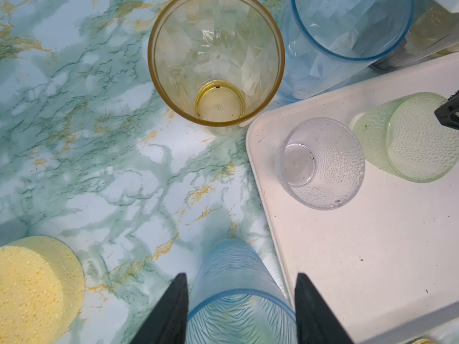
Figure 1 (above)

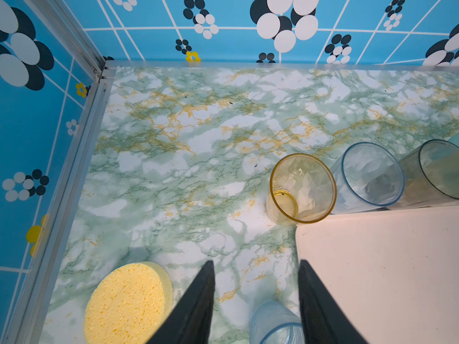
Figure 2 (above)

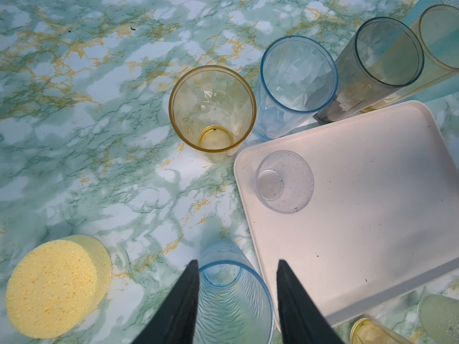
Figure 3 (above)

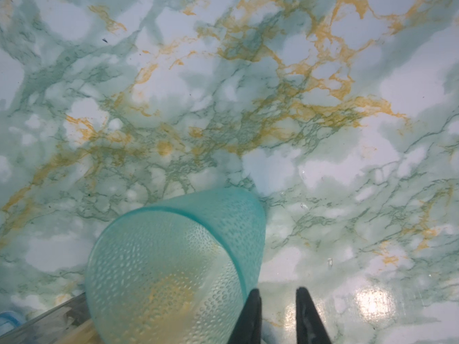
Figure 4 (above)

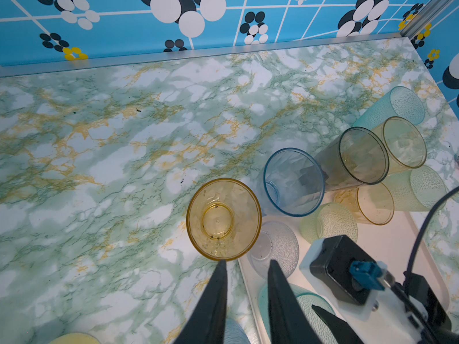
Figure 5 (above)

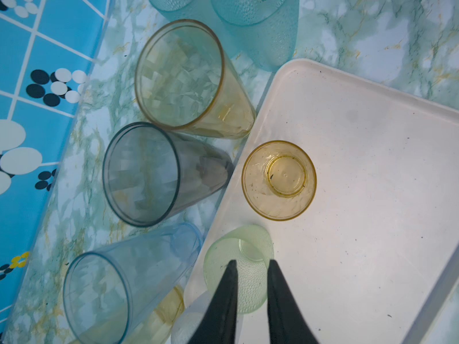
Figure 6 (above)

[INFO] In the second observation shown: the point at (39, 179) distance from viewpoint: 41.4 cm
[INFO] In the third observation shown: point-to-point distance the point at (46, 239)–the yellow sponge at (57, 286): 7.4 cm
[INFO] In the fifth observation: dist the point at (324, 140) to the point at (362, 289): 34.0 cm
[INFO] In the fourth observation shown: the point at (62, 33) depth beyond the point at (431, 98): 10.3 cm
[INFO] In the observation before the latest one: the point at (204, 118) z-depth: 39.6 cm
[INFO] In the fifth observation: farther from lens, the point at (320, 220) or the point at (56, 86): the point at (56, 86)
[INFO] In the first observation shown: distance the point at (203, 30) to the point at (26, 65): 23.4 cm
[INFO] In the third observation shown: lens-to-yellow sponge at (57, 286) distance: 25.3 cm
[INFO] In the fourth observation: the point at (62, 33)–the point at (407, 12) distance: 31.5 cm
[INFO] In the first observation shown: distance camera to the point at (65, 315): 25.4 cm
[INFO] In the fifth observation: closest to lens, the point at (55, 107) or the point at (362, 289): the point at (362, 289)
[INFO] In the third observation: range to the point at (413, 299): 30.6 cm
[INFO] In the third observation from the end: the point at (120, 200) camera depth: 25.8 cm
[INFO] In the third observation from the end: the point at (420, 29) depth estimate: 15.6 cm
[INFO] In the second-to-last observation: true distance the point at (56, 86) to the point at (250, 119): 36.5 cm
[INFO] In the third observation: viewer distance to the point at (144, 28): 33.8 cm
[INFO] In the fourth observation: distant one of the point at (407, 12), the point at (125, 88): the point at (125, 88)
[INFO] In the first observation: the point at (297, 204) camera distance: 28.2 cm
